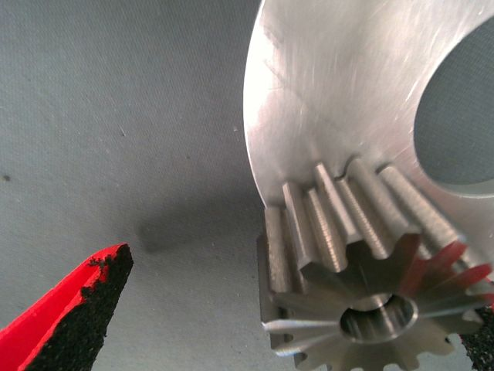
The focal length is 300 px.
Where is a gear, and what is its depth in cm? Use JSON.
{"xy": [367, 280], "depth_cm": 6.0}
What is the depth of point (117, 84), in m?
0.075
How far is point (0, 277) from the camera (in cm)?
10.5
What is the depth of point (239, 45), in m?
0.072
